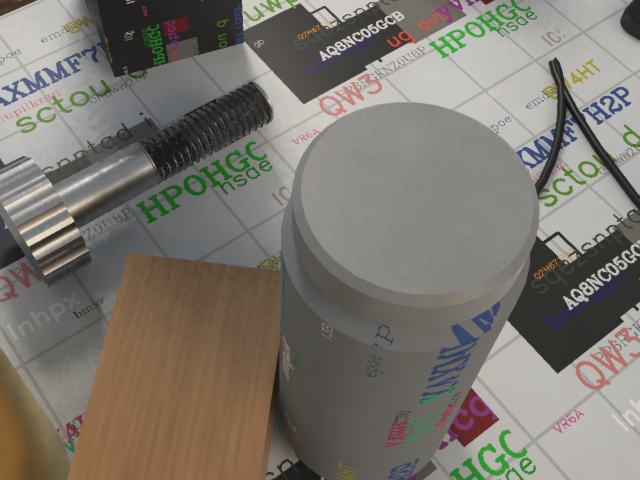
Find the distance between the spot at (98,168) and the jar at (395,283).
7.2 inches
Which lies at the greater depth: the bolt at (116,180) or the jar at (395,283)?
The bolt
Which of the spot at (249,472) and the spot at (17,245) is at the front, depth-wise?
The spot at (249,472)
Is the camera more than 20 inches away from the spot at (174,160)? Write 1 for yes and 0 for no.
0
